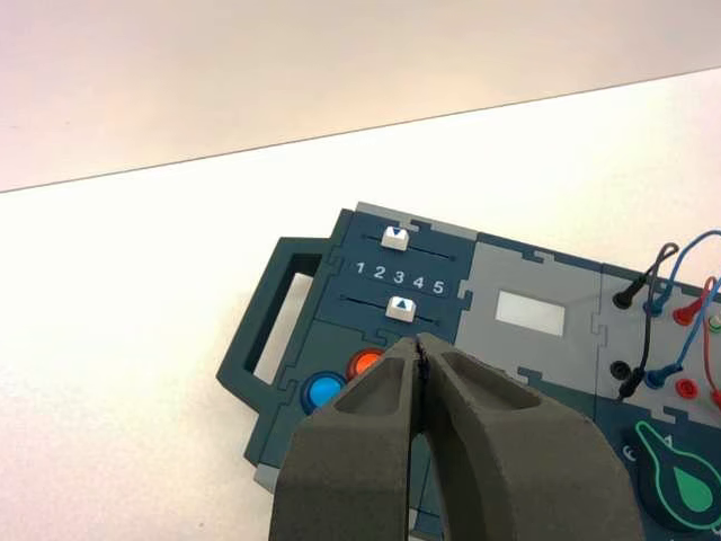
The spot at (575, 223) — depth? Answer in inches. Digits only.
19.6

When you look at this picture and think about how far things are from the camera, which would you say is nearer, the spot at (56, 28) or the spot at (682, 278)?
spot at (56, 28)

Of the two, the spot at (647, 201) and the spot at (181, 308), which one is farther back?
spot at (647, 201)

Estimate how far the spot at (56, 28) lies from the spot at (647, 201) in the physical scene. Answer in inches. Digits only.
22.6

What depth would a depth sensor at the camera report for the spot at (436, 179)? Answer in inches. Digits only.
20.7

What depth would a depth sensor at the camera report for the spot at (507, 236)? Answer in inches. Digits only.
19.2

